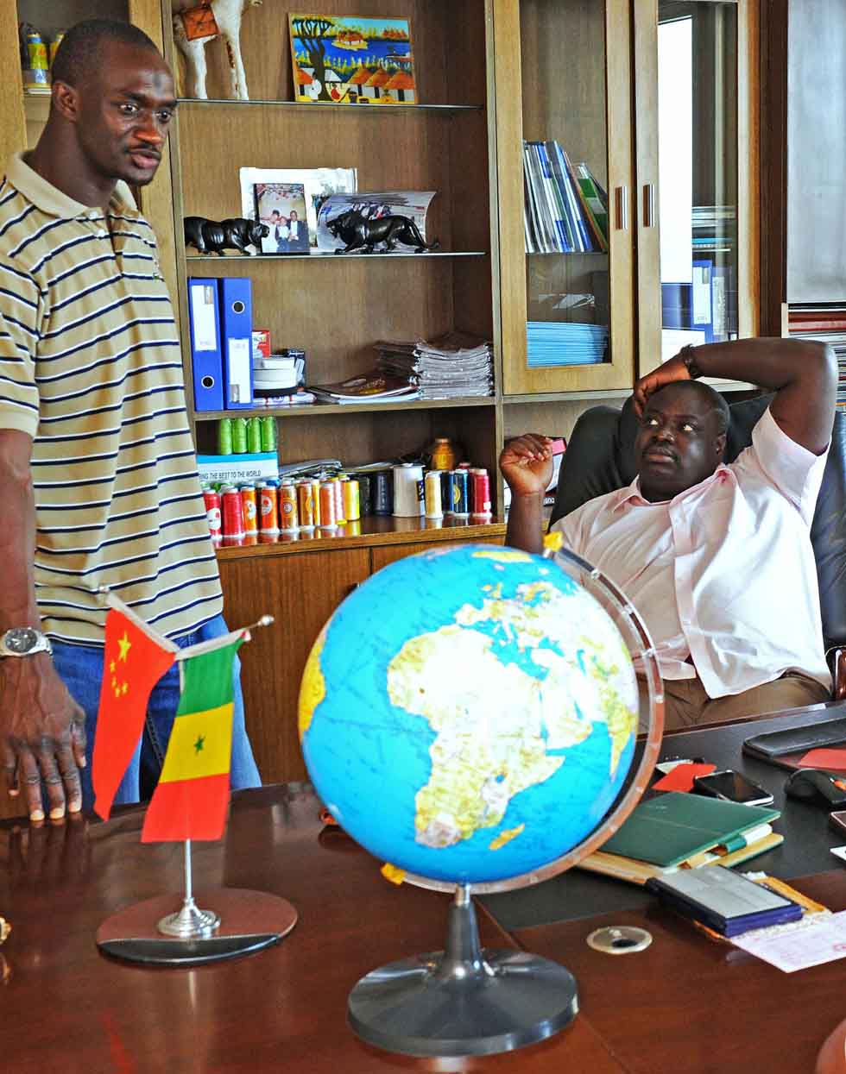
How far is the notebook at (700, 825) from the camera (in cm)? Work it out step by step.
Endpoints: (600, 850), (778, 811)
Real size ≈ 19.4 cm
Size in pixels = √((778 − 600)² + (850 − 811)²) = 182 px
Focal length ≈ 1290 px
Depth = focal length × real size / size in pixels = 1290 × 19.4 / 182 = 137.5 cm
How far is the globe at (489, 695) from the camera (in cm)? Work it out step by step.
Endpoints: (299, 710), (639, 710)
Real size ≈ 25.3 cm
Size in pixels = 639 − 299 = 340 px
Depth = focal length × real size / size in pixels = 1290 × 25.3 / 340 = 96.0 cm
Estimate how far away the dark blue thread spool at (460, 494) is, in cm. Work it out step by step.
Endpoints: (458, 468), (458, 516)
Real size ≈ 13.3 cm
Size in pixels = 516 − 468 = 48 px
Depth = focal length × real size / size in pixels = 1290 × 13.3 / 48 = 357.4 cm
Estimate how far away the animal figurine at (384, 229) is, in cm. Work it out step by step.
Endpoints: (329, 231), (419, 231)
Real size ≈ 24.6 cm
Size in pixels = 419 − 329 = 90 px
Depth = focal length × real size / size in pixels = 1290 × 24.6 / 90 = 352.6 cm
